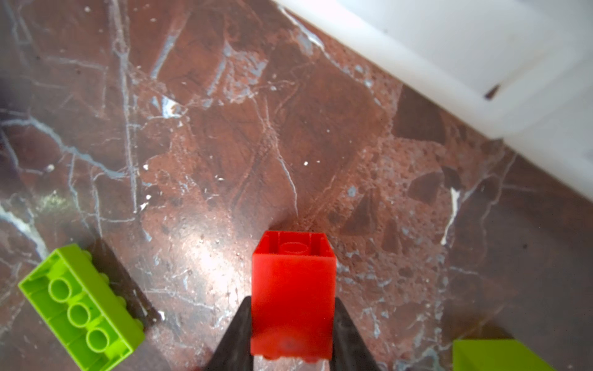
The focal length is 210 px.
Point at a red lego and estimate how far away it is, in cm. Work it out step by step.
Position in the image: (293, 281)
Edge pixels: (252, 295), (334, 297)
Apparent span = √((334 - 252)² + (297 - 295)²) = 82 px
Physical span ≈ 3.1 cm
Distance = focal length × physical span / apparent span = 210 × 3.1 / 82 = 7.9 cm
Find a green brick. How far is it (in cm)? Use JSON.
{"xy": [69, 292], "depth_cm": 11.5}
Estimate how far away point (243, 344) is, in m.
0.07
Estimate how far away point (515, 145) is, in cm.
7.4
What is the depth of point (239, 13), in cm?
10.5
